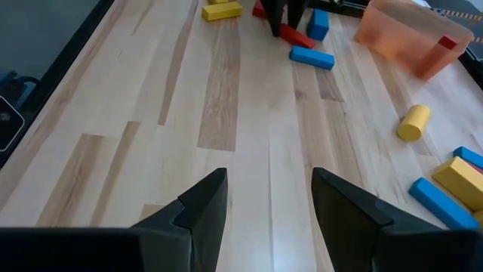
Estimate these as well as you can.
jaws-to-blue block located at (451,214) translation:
Right: 0.234 meters, down: 0.130 meters, forward: 0.141 meters
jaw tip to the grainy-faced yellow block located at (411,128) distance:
0.334 meters
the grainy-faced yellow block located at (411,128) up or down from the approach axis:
Down
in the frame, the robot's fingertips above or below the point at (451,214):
Above
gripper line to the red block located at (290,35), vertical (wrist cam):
Up: 0.074 meters
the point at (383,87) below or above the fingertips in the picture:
Above
